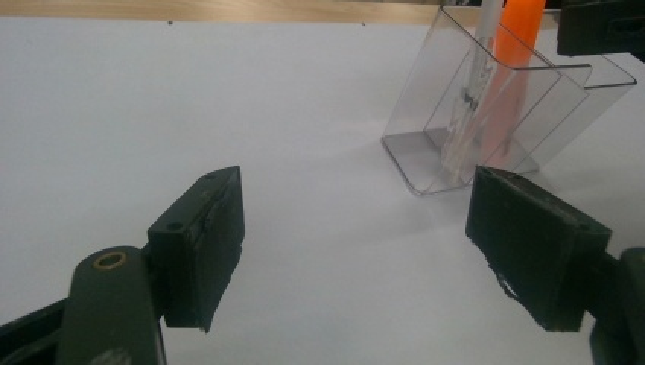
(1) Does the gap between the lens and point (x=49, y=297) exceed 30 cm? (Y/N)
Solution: N
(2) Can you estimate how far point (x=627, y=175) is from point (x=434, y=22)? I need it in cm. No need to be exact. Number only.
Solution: 25
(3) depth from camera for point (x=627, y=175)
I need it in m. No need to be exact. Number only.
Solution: 0.29
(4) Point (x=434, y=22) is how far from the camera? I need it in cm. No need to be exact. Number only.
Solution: 18
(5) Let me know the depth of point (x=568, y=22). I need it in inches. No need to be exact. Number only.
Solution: 6
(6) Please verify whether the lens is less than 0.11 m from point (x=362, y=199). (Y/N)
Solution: N
